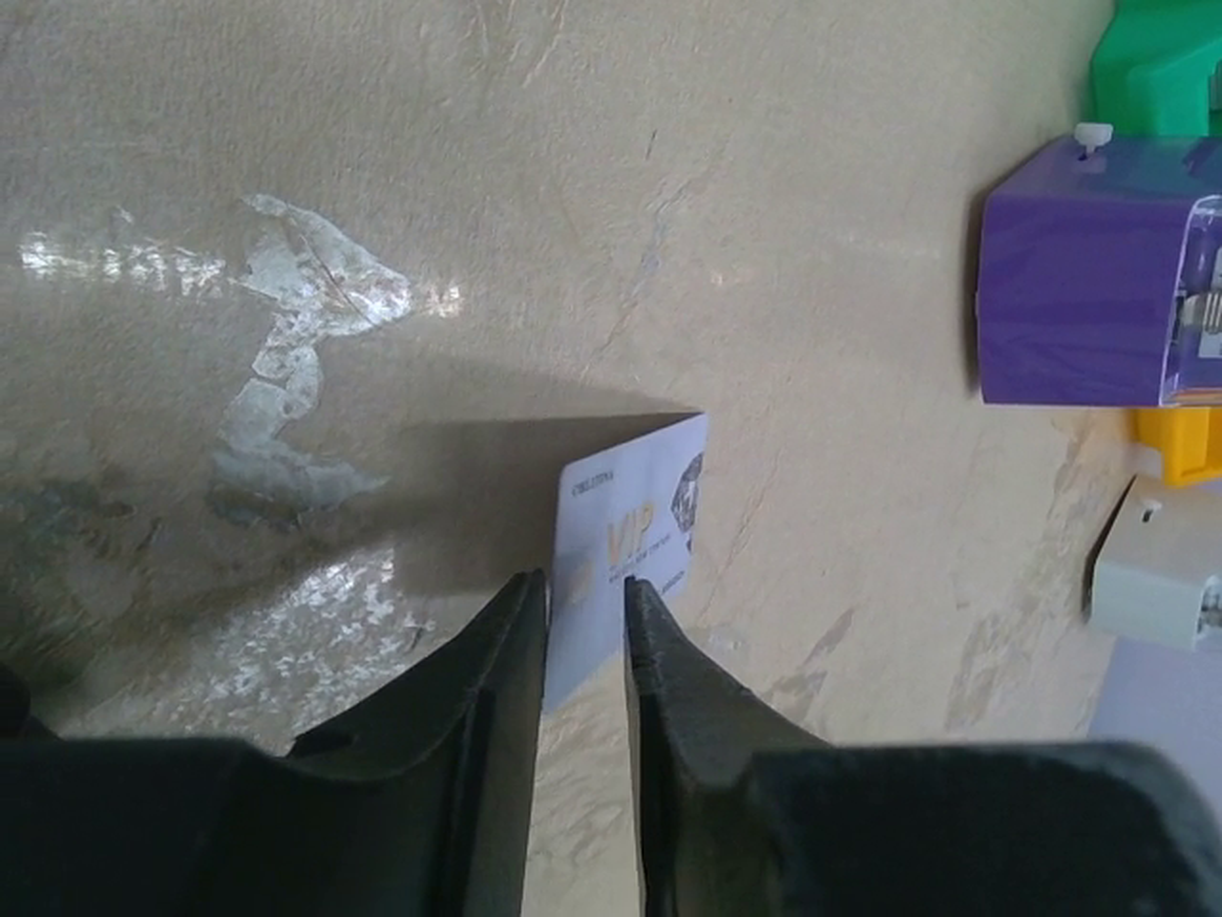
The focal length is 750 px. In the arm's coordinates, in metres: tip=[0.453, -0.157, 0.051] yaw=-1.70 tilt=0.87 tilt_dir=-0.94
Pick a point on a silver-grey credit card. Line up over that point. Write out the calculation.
Silver-grey credit card: pixel (631, 518)
Spot straight below the gripper: (488, 536)
Offset right in the picture ≈ 0.041 m
Offset up in the picture ≈ -0.005 m (measured parallel to the ground, though from here the point appears above the landing spot)
Picture right, in the arm's axes = (cos(yaw), sin(yaw)) = (cos(-1.70), sin(-1.70)) = (-0.129, -0.992)
Picture up, in the arm's axes = (-sin(yaw), cos(yaw)) = (0.992, -0.129)
Move = offset right · picture right + offset up · picture up = 0.041 · (-0.129, -0.992) + (-0.005) · (0.992, -0.129) = (-0.010, -0.040) m
Target = tip + move = (0.453, -0.157) + (-0.010, -0.040) = (0.443, -0.197) m
Distance to move = √((-0.010)² + (-0.040)²) = 0.041 m
Lined up before the move (within 0.02 m)? 0.041 ≥ 0.02, so no
